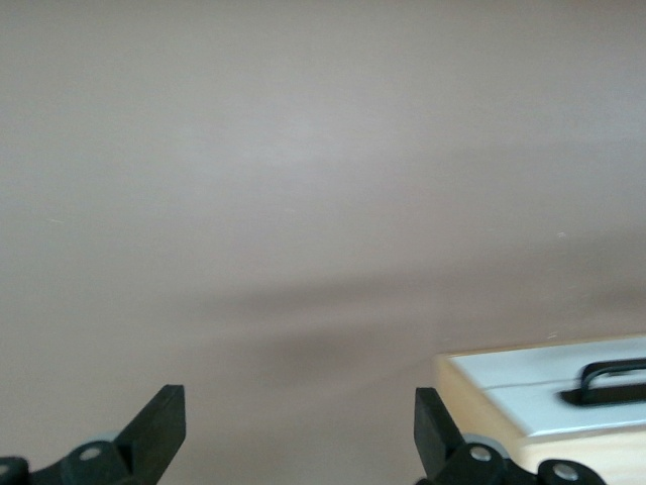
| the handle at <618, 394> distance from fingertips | 0.363 metres |
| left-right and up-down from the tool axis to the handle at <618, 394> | right by 0.288 metres, down by 0.096 metres |
